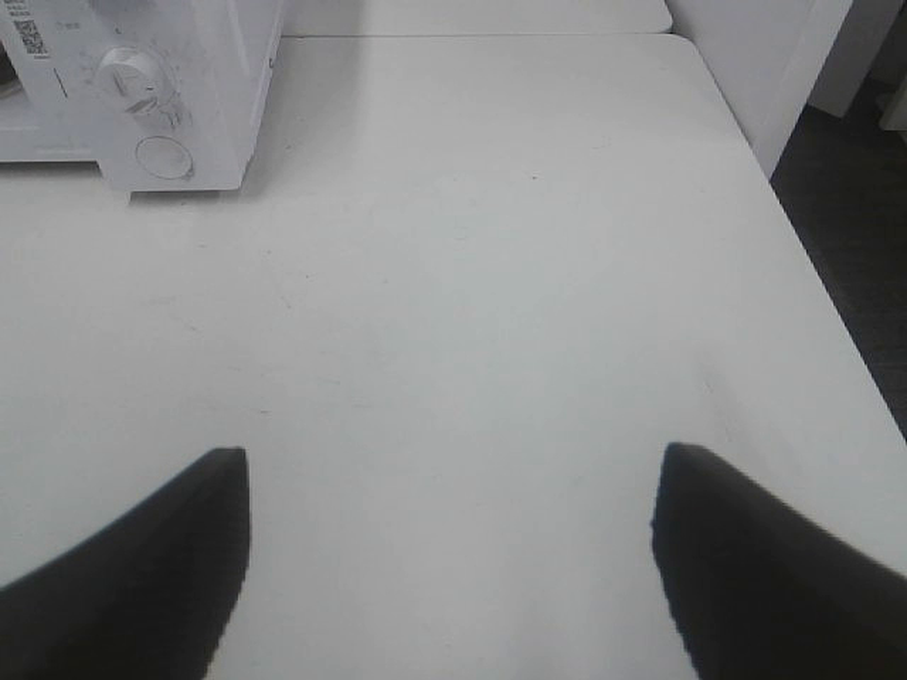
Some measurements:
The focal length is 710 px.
Input: Grasp planning: width of the round button? In m, please.
Output: approximately 0.037 metres
